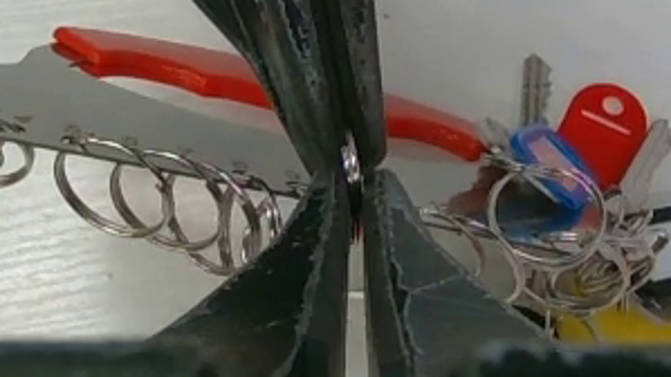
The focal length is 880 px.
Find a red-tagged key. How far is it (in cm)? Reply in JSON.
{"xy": [604, 126], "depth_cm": 24.0}
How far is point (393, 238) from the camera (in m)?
0.11
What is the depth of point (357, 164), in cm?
14.6
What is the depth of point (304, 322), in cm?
8.2
